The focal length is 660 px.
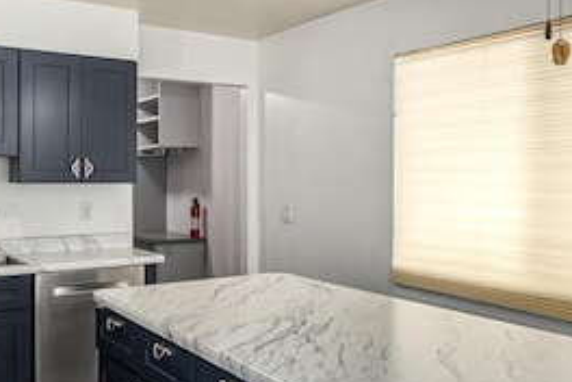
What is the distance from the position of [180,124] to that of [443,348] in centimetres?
453

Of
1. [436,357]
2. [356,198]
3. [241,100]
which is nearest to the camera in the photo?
[436,357]

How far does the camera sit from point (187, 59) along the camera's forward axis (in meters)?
4.82

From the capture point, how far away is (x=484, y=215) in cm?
316

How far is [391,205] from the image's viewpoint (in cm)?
378

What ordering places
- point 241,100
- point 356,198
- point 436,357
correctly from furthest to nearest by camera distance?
1. point 241,100
2. point 356,198
3. point 436,357

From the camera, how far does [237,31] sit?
4.80 metres

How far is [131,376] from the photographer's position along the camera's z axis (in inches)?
93.2

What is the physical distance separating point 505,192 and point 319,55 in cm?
182

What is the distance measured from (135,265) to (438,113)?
1911 millimetres

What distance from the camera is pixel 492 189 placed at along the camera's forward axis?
3.12 metres

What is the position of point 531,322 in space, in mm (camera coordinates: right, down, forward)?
(1120, 594, 2929)

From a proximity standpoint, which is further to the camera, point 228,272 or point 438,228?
point 228,272

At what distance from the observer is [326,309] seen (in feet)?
7.45

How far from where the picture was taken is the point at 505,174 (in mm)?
3051

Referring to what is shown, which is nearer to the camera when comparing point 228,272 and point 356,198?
point 356,198

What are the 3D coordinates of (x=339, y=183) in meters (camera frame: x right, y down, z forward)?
(0.35, -0.05, 4.21)

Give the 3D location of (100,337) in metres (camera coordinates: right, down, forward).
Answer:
(-0.72, 0.57, 2.63)

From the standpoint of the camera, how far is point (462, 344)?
1820 mm

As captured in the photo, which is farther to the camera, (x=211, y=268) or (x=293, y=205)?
(x=211, y=268)

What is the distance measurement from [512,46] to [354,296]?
57.0 inches

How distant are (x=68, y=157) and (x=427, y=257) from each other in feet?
7.08

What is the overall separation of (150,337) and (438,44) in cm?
215
